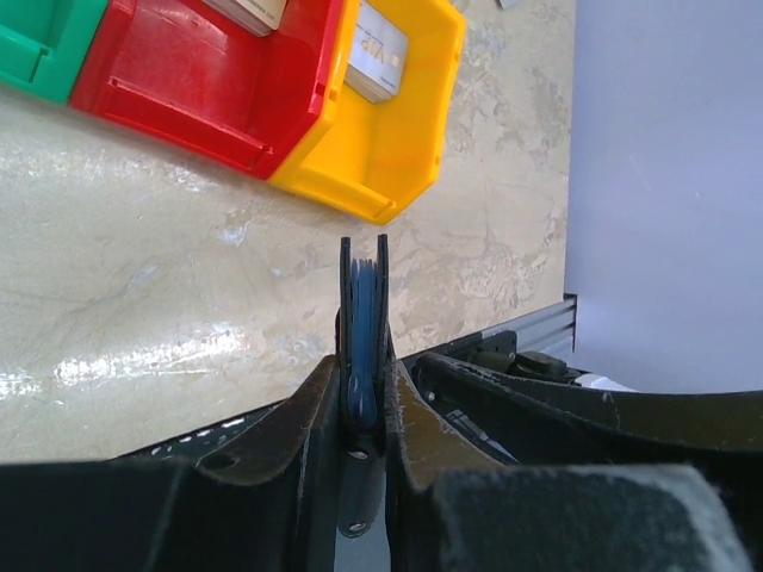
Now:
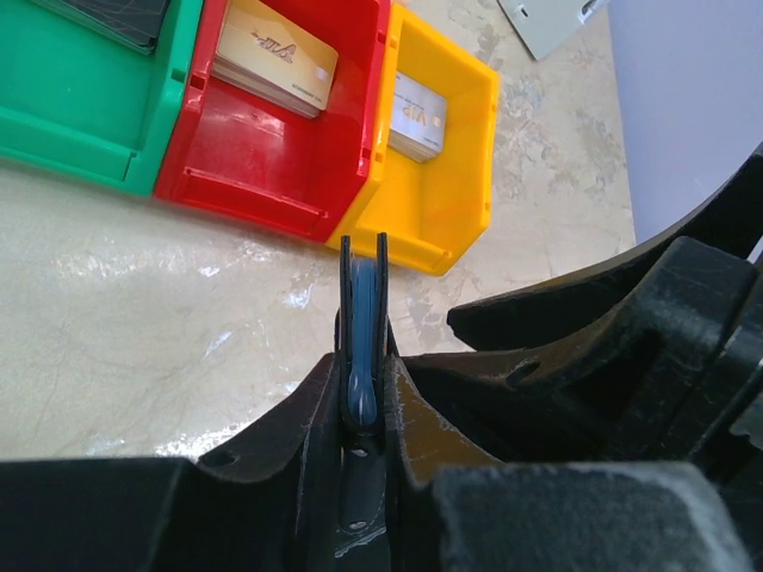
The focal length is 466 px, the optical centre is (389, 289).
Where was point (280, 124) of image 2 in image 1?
[224, 38]
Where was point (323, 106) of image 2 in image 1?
[275, 25]
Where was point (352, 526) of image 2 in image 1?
on the gripper
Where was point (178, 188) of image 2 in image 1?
[100, 100]
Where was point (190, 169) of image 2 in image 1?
[116, 80]
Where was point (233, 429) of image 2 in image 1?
[155, 370]
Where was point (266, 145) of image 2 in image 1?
[207, 61]
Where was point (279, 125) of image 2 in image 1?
[222, 39]
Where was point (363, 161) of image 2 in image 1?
[315, 97]
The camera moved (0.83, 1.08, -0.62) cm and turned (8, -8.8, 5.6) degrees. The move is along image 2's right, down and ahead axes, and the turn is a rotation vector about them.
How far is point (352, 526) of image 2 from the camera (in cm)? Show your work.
Same point in image 1: it moves with the camera, so can't triangulate
Depth by eye ≈ 13.0 cm
